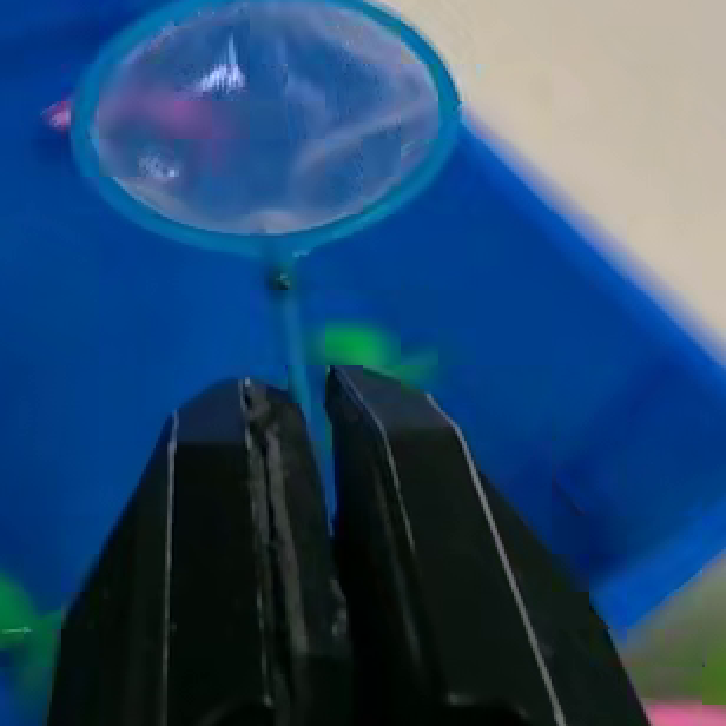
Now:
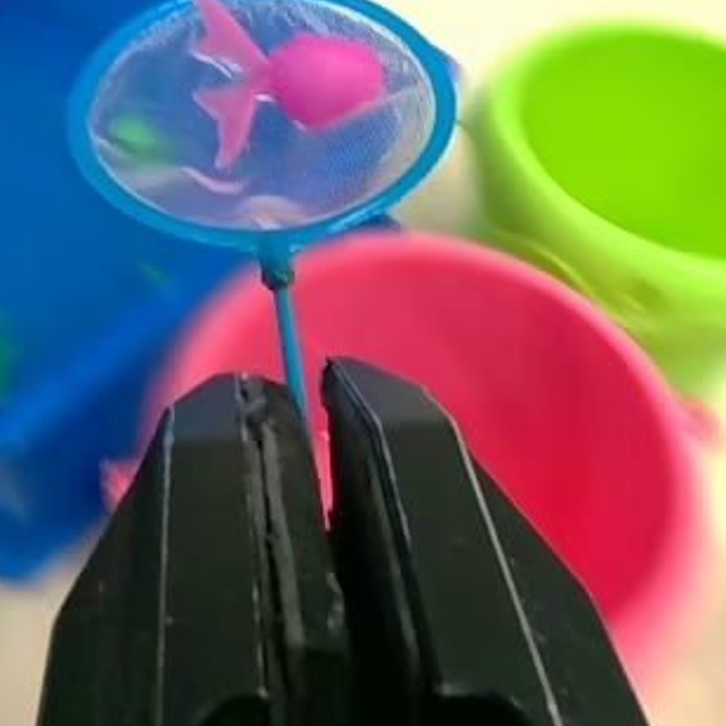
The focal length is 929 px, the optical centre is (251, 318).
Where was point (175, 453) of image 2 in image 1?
on the gripper
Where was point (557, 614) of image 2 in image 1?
on the gripper
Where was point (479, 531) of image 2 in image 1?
on the gripper
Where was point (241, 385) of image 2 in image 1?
on the gripper
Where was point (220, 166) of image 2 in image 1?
hidden
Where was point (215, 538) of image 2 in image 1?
on the gripper
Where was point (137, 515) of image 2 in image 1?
on the gripper
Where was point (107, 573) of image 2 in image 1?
on the gripper
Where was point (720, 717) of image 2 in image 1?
out of view
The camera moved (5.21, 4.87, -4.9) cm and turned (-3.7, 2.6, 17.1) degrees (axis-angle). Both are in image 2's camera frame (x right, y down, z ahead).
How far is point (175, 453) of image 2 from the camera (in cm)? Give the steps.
Match in image 1: it moves with the camera, so can't triangulate
Estimated depth ≈ 7.2 cm
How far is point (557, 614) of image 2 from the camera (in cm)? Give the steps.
Match in image 1: it moves with the camera, so can't triangulate
Estimated depth ≈ 6.1 cm
